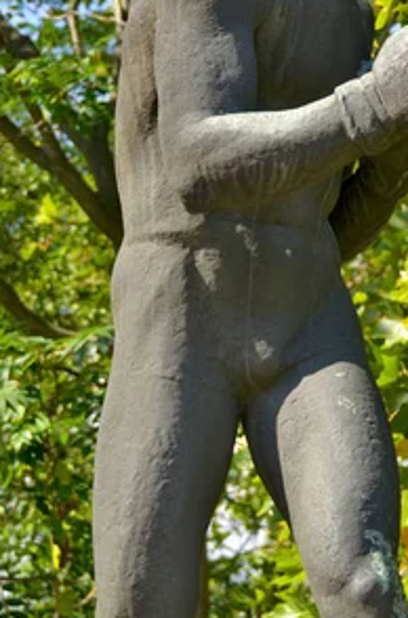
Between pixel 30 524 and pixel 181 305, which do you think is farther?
pixel 30 524

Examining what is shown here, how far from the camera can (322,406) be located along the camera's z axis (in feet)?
15.7

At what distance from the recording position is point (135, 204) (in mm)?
5011

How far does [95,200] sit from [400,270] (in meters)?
2.12

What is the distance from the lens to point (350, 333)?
497 cm

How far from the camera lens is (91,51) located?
44.0 ft

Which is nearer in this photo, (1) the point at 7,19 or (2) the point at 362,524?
(2) the point at 362,524

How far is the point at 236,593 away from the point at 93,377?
2749 millimetres

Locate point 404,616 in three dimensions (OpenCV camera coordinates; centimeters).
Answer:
(40, 62, 461)

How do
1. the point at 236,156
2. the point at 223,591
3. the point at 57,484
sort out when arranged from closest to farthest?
the point at 236,156, the point at 57,484, the point at 223,591

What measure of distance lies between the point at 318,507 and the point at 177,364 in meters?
0.44

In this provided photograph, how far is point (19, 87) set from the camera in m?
11.6

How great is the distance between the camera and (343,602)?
457 centimetres

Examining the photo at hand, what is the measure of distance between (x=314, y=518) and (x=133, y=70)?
3.51ft

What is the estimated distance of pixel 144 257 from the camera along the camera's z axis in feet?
16.2

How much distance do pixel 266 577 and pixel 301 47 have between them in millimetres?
8754

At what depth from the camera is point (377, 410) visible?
190 inches

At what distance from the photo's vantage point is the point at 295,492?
4.74 m

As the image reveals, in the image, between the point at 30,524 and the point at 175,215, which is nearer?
the point at 175,215

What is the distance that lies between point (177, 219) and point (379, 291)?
5.87 m

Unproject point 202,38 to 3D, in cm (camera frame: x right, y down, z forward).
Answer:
(0, -55, 474)

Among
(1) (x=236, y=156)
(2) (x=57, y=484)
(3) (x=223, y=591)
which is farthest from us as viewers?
(3) (x=223, y=591)

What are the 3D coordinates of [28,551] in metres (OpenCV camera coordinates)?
(-1.03, 1.43, 13.64)
